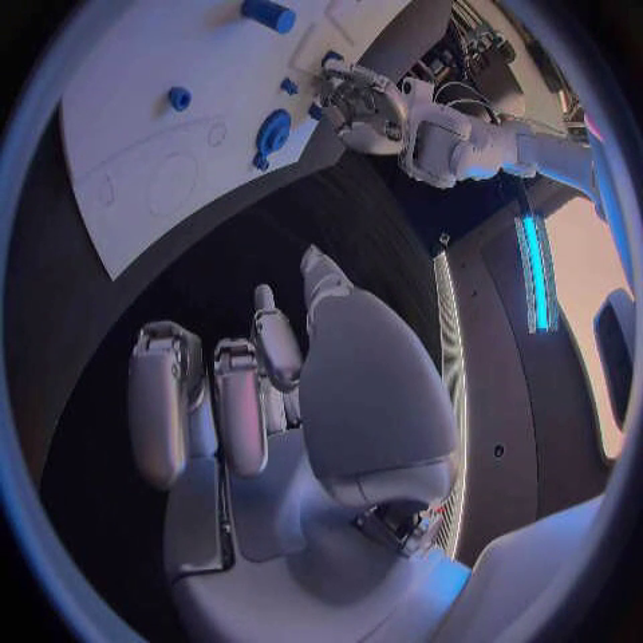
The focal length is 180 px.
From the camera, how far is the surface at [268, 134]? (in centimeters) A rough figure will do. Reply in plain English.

The estimated depth of the surface at [268, 134] from the camera is 19 cm.

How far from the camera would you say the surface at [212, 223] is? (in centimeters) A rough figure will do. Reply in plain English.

The depth at the surface at [212, 223] is 27 cm.

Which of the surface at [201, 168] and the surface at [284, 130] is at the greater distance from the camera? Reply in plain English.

Of the surface at [201, 168] and the surface at [284, 130], the one sitting further away is the surface at [284, 130].

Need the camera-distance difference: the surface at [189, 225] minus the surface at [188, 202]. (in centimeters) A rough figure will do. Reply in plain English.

The surface at [189, 225] sits deeper in the scene than the surface at [188, 202], by 5 cm.

